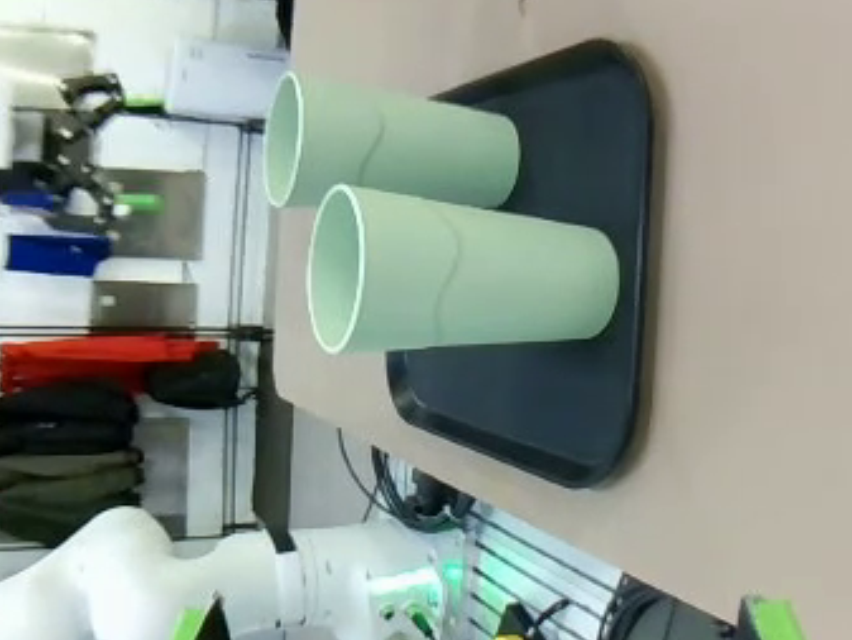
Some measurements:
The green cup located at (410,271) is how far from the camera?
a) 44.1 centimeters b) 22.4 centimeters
a
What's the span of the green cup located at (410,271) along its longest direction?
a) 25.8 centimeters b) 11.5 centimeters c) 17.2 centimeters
c
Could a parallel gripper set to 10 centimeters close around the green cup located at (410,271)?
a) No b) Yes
b
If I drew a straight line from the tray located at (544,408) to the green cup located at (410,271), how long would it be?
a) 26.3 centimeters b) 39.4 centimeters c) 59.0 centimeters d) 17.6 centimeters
d
